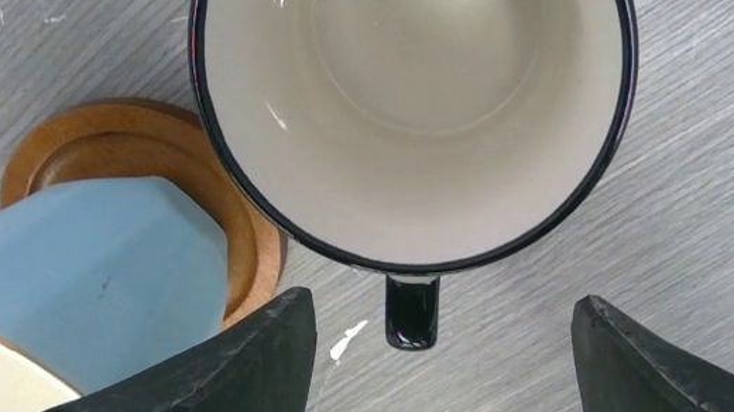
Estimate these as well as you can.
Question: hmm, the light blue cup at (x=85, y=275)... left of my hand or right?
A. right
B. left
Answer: B

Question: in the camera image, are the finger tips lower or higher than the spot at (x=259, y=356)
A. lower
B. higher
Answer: B

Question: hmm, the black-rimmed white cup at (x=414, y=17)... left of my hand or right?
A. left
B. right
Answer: A

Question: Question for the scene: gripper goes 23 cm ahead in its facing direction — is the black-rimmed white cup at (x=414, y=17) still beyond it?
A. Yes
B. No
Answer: B

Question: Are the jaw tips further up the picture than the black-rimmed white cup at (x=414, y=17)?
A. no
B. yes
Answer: A

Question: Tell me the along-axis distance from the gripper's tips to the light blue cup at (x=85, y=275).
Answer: 1.0 cm

